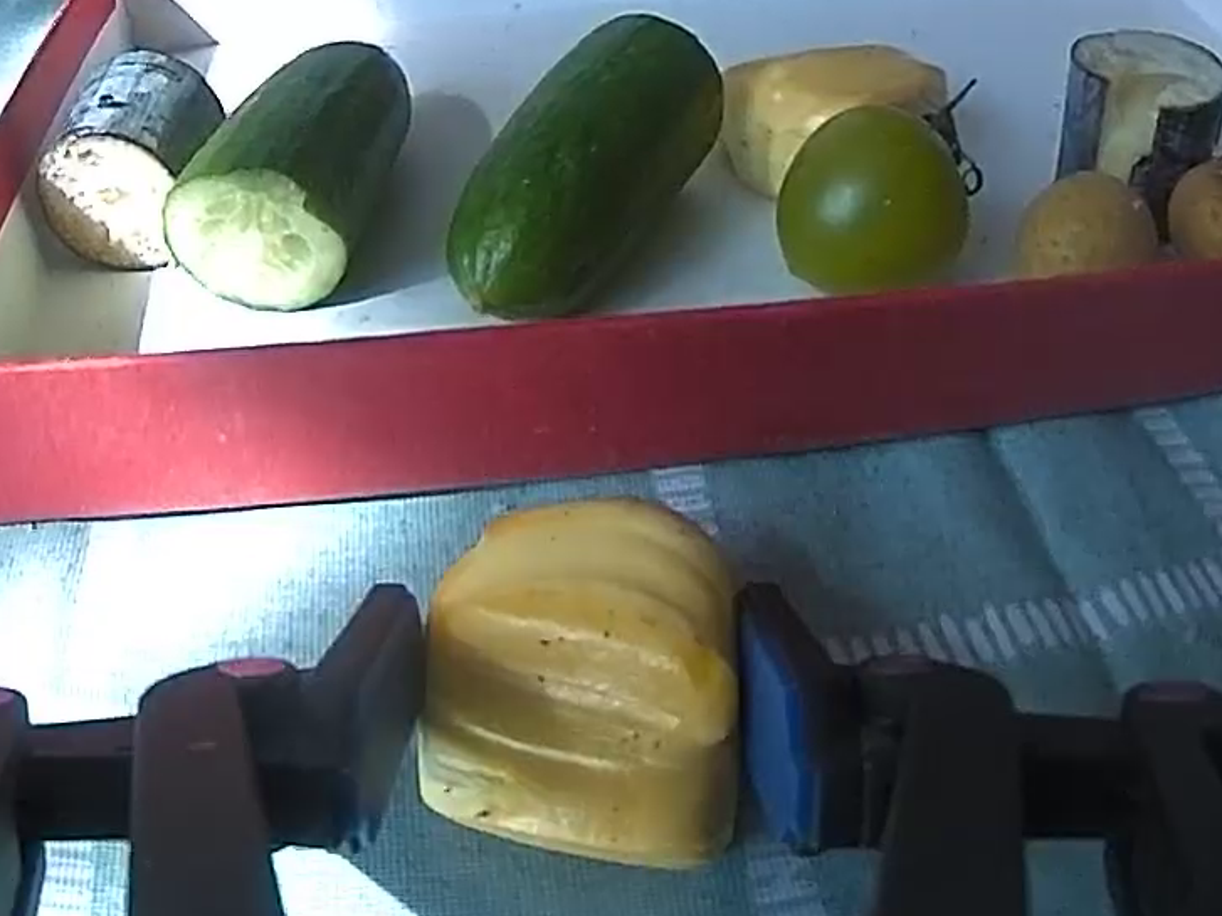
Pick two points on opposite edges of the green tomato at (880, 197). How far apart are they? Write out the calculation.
Physical size ≈ 3.3 cm
Edge pixels: (776, 209), (963, 188)
Size in pixels = √((963 - 776)² + (209 - 188)²) = 188 px
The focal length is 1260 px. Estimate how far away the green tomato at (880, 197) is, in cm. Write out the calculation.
Distance from the camera = focal length × physical size / size in pixels = 1260 × 3.3 / 188 = 22.1 cm
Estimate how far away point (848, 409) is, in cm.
19.2
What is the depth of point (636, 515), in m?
0.153
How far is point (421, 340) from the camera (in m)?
0.172
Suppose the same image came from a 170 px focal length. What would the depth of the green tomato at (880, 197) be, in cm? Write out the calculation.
Distance from the camera = focal length × physical size / size in pixels = 170 × 3.3 / 188 = 3.0 cm
